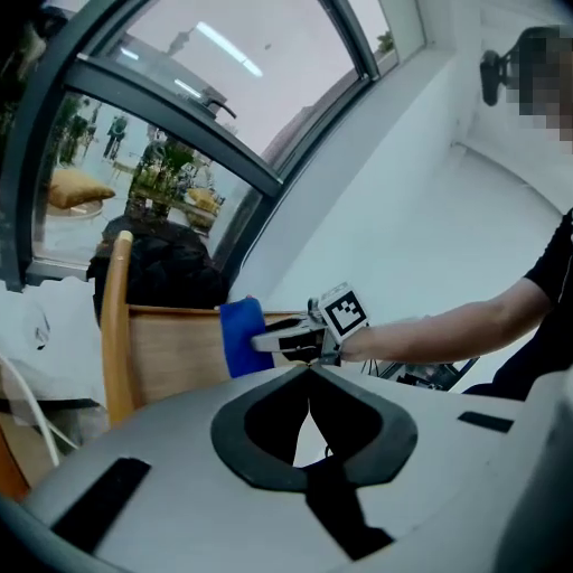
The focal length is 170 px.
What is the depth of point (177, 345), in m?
0.28
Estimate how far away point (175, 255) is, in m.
0.51
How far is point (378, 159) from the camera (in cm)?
54.6
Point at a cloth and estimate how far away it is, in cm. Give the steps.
Position in the image: (237, 335)
Opposite edges: (222, 341), (264, 332)
Size in the image = √((264 − 222)² + (341 − 332)²) = 43 px
Physical size ≈ 7.1 cm
Distance = focal length × physical size ÷ size in the image = 170 × 7.1 ÷ 43 = 28.1 cm
